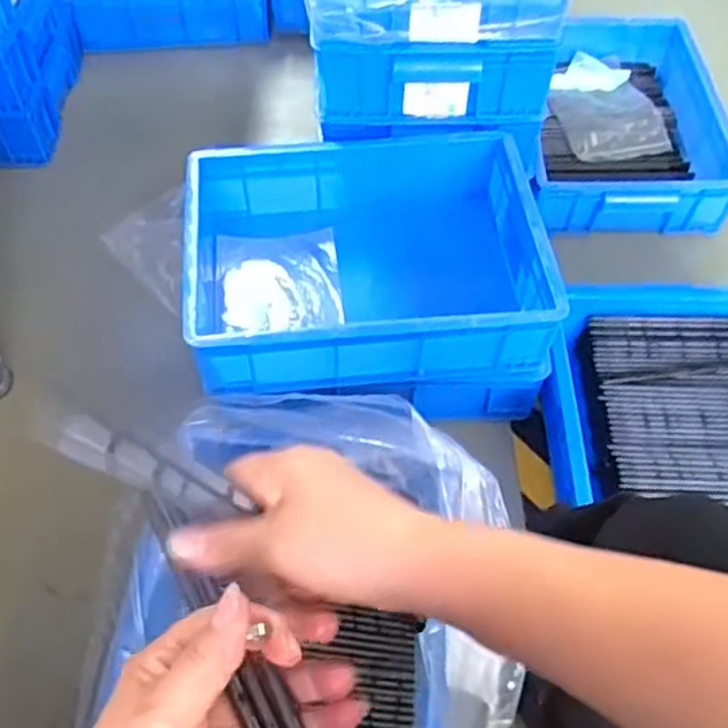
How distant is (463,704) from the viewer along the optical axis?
687 mm

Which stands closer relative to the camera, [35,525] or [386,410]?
[386,410]

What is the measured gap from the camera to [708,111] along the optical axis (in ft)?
4.195

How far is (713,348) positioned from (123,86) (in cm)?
107.6

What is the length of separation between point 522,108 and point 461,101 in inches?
3.38

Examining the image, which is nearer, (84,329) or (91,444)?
(91,444)

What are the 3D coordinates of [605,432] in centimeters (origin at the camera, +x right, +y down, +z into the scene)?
(29.1, 8.2, 92.9)

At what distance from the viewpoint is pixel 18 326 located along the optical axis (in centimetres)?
118.6

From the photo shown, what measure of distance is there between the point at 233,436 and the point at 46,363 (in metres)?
0.506

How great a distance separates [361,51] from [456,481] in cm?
54.6

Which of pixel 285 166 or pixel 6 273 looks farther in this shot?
pixel 6 273

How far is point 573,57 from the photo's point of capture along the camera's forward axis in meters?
1.398

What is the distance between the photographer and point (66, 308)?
48.22 inches

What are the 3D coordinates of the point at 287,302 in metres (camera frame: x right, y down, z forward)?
(-0.095, -0.076, 0.960)

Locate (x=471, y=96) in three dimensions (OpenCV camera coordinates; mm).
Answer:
(140, -349, 1008)

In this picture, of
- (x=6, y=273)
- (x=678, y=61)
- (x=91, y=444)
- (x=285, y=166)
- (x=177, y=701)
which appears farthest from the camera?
(x=678, y=61)

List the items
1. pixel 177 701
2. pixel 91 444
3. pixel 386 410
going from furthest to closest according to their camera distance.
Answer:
pixel 386 410 → pixel 91 444 → pixel 177 701

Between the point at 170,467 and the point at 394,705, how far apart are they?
510 millimetres

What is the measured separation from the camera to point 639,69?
1467 millimetres

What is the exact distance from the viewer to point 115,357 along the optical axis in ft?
4.144

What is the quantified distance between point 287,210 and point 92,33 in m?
0.701

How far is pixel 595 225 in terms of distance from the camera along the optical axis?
1183mm

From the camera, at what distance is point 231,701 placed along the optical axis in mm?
358
